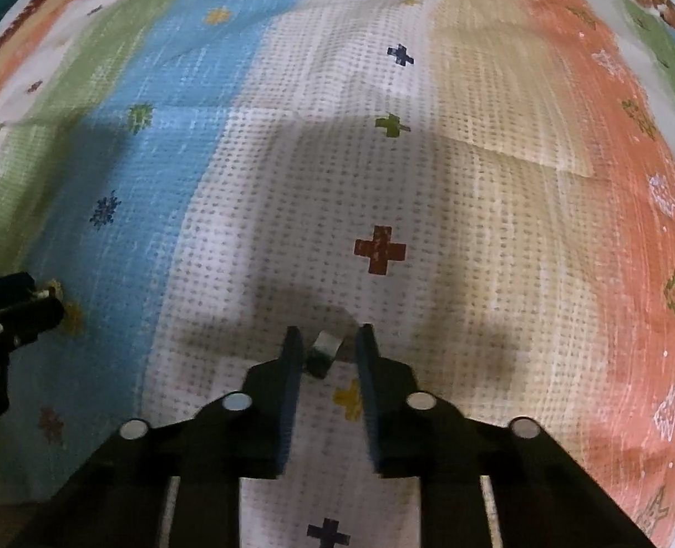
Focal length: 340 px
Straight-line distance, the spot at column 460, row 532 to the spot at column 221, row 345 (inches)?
4.2 inches
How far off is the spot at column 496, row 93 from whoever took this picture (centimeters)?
15.5 centimeters
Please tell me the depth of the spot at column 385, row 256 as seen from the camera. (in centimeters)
13.1 centimeters
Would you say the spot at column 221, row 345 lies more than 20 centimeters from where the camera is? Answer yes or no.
no
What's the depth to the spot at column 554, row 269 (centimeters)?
12.8 centimeters
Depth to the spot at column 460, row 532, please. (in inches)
1.7 inches
